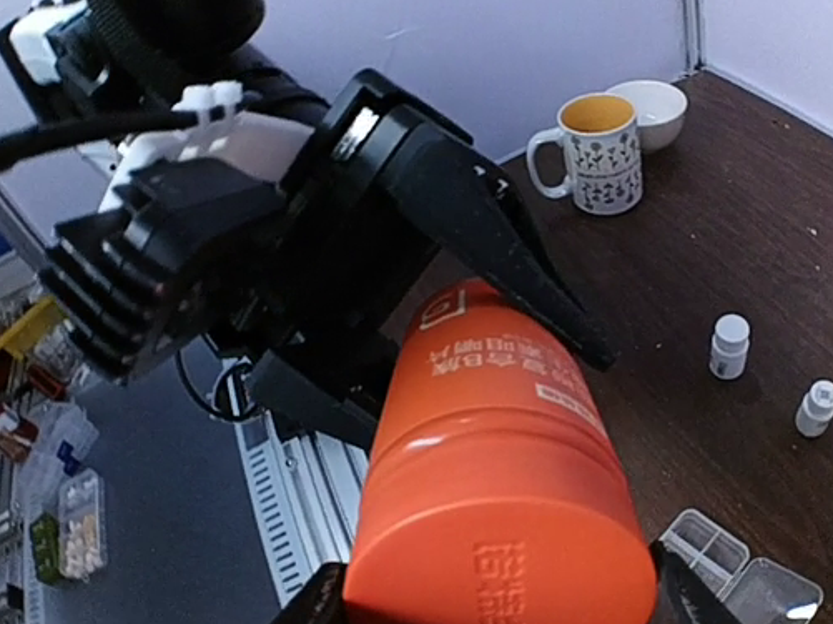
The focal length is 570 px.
Q: Answer farther or closer: relative to the camera, which way must the orange bottle move to reach the flowered mug?
A: farther
Q: Picture-wise, does getting the flowered mug to the orange bottle require moving it down or up?
A: down
Q: Holding the camera still, in which sideways direction must the flowered mug be moved to be centred in the image?
A: left
